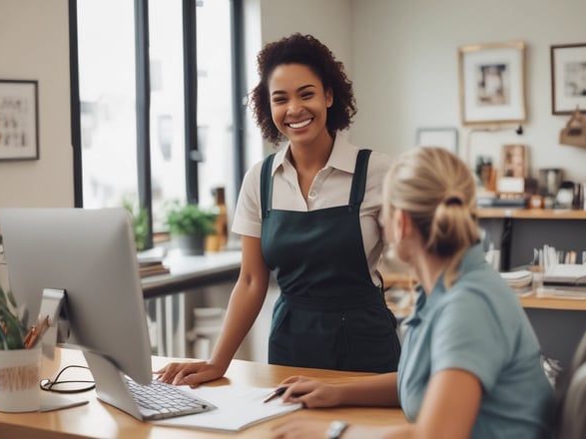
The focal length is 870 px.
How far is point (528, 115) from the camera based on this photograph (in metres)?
5.67

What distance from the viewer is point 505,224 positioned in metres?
5.33

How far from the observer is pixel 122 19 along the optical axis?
4.31 m

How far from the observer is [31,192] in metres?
3.43

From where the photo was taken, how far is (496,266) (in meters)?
4.97

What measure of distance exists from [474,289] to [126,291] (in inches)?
28.1

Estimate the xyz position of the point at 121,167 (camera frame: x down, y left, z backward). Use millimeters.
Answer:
(-259, 849, -4283)

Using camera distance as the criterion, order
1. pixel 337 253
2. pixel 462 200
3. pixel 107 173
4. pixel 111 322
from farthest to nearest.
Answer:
1. pixel 107 173
2. pixel 337 253
3. pixel 111 322
4. pixel 462 200

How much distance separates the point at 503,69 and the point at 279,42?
362 centimetres

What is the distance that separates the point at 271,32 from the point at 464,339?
4042 millimetres

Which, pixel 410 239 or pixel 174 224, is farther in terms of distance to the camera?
pixel 174 224

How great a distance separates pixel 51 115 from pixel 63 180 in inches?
10.6

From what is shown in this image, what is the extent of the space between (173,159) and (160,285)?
1108 millimetres

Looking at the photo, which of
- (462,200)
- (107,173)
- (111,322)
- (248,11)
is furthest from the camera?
(248,11)

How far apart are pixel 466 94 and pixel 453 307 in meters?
4.66

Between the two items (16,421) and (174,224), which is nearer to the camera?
(16,421)

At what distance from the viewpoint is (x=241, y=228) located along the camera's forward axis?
241cm

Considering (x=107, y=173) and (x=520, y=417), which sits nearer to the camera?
(x=520, y=417)

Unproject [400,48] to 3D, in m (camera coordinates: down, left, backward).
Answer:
(-1.19, -0.75, -6.01)

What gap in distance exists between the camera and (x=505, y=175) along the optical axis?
18.7ft

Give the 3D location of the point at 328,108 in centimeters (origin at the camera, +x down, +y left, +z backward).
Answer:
(-32, -10, -250)

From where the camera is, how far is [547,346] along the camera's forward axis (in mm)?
4279

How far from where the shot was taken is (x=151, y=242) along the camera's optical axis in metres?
4.47
